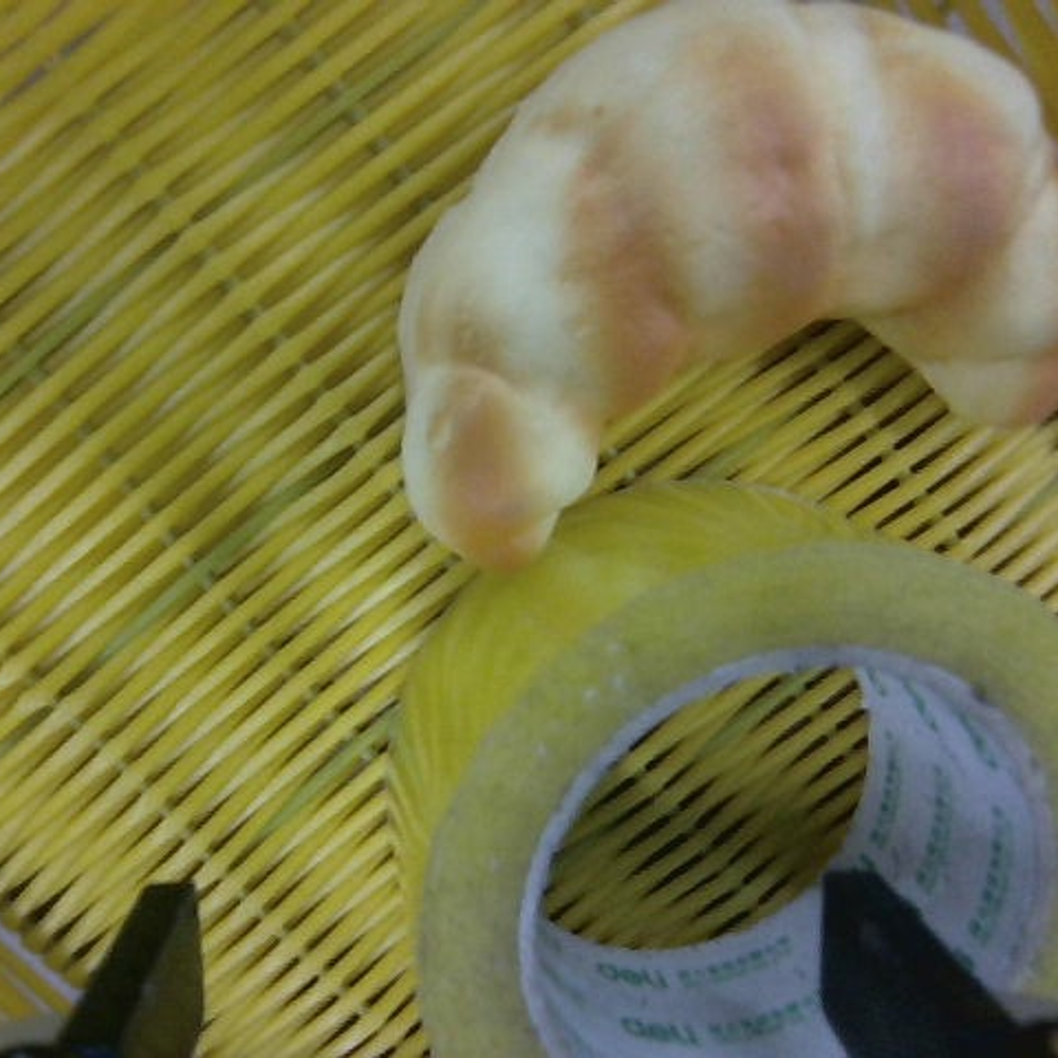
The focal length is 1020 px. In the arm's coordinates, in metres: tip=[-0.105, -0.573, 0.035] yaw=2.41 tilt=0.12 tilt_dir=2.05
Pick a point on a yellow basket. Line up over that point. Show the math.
Yellow basket: at (82, 578)
Where the gripper would land: (503, 900)
Error right in the image: about -0.067 m
Error up in the image: about 0.049 m
Image right, in the arm's axes = (cos(yaw), sin(yaw)) = (cos(2.41), sin(2.41)) = (-0.744, 0.668)
Image up, in the arm's axes = (-sin(yaw), cos(yaw)) = (-0.668, -0.744)
Move = error right * image right + error up * image up = -0.067 * (-0.744, 0.668) + 0.049 * (-0.668, -0.744) = (0.017, -0.081) m
New position = tip + move = (-0.105, -0.573) + (0.017, -0.081) = (-0.088, -0.654) m
Distance to move = sqrt(0.017^2 + (-0.081)^2) = 0.083 m
Lined up before the move (within 0.02 m)? 0.083 >= 0.02, so no
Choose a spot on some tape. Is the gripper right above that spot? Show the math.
Tape: at (671, 596)
Where the gripper would land: (503, 900)
Error right in the image: about 0.019 m
Error up in the image: about 0.052 m
Image right, in the arm's axes = (cos(yaw), sin(yaw)) = (cos(2.41), sin(2.41)) = (-0.744, 0.668)
Image up, in the arm's axes = (-sin(yaw), cos(yaw)) = (-0.668, -0.744)
Move = error right * image right + error up * image up = 0.019 * (-0.744, 0.668) + 0.052 * (-0.668, -0.744) = (-0.049, -0.026) m
New position = tip + move = (-0.105, -0.573) + (-0.049, -0.026) = (-0.154, -0.599) m
Distance to move = sqrt((-0.049)^2 + (-0.026)^2) = 0.055 m
Lined up (within 0.02 m)? 0.055 >= 0.02, so no
